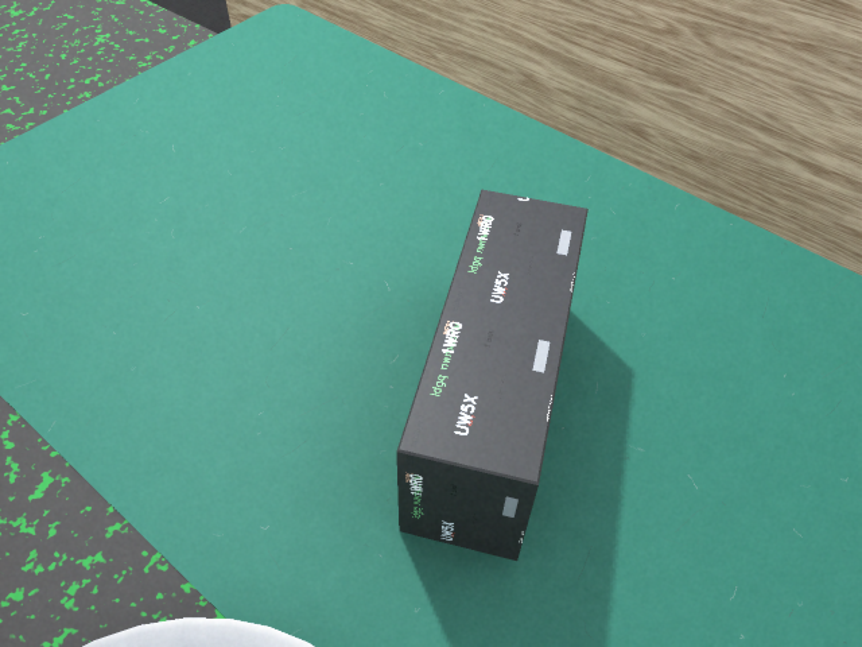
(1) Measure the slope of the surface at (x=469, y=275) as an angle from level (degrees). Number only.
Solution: 0
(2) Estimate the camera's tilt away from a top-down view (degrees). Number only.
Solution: 39
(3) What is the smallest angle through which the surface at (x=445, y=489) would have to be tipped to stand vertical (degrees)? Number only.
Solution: 0
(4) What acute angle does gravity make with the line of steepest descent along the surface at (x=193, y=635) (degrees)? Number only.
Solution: 79
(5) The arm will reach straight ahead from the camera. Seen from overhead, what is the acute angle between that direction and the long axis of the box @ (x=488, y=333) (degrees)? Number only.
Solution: 13
